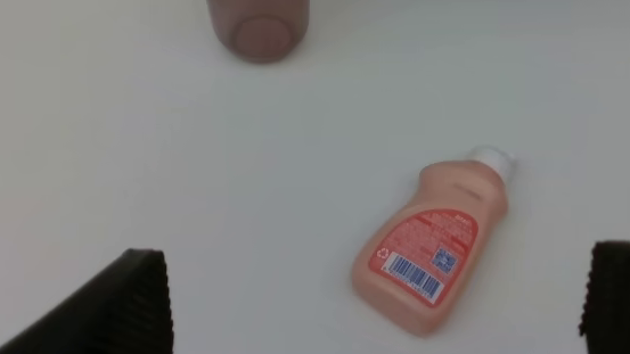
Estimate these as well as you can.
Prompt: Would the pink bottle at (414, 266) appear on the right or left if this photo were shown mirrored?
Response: Left.

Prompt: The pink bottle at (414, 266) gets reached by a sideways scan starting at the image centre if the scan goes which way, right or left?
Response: Right.

